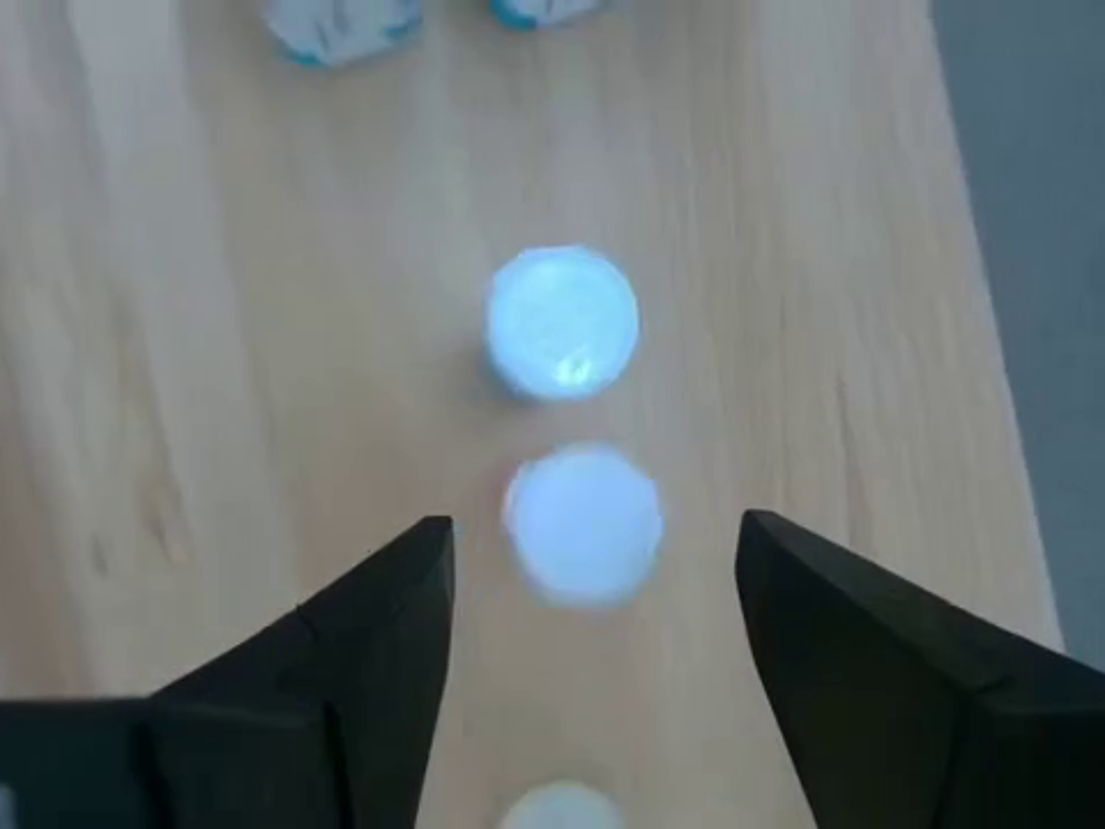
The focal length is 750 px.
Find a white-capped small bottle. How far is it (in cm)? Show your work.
Location: (583, 528)
Edge pixels: (584, 445), (584, 606)
Apparent size = 606 - 445 = 161 px
True size ≈ 2.8 cm
Depth = focal length · true size / apparent size = 750 · 2.8 / 161 = 13.0 cm
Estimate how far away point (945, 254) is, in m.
0.204
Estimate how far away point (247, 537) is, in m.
0.319
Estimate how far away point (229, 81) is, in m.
0.182
